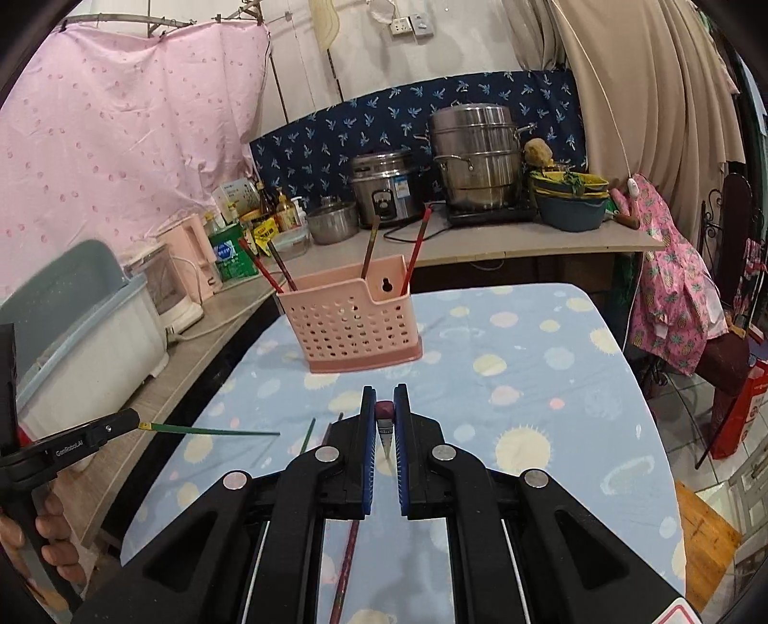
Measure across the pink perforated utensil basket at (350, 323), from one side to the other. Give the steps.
True size ≈ 15.7 cm
Edges: (339, 268), (360, 369)
Size in pixels = √((360 − 339)² + (369 − 268)²) = 103 px
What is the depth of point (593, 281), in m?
0.724
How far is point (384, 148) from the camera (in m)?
1.056
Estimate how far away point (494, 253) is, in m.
0.644
